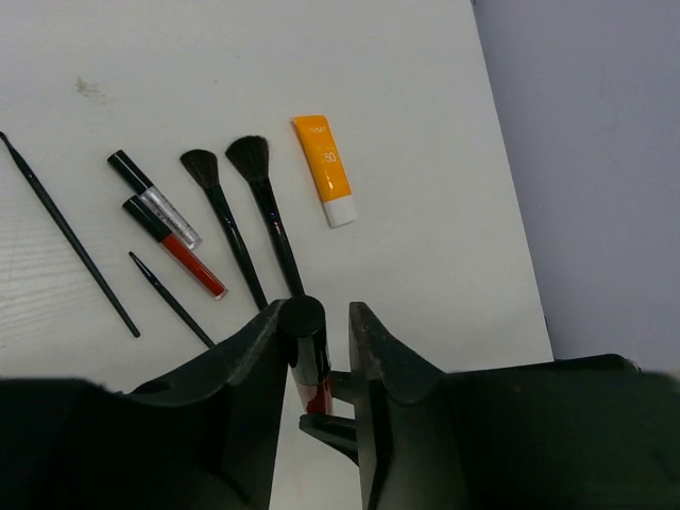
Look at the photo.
Distance of the spot at pixel 540,208 from the lens? Measure in centimeters. Just the number. Answer: 72.6
The spot at pixel 644,367 is how far from the camera? Measure in centimeters. Just the number. Answer: 65.4
What is the depth value of the spot at pixel 233,276? Measure in centimeters. Just the number. Answer: 35.6
am i right that the spot at pixel 236,162 is further from camera than the spot at pixel 112,95
True or false? Answer: true
How far from the camera would you say the spot at pixel 184,106 is? Measure in centimeters. Just the number. Answer: 34.9
Find the distance between the spot at pixel 479,261 and the camera. Measure in centimeters. Just the number. Answer: 59.3
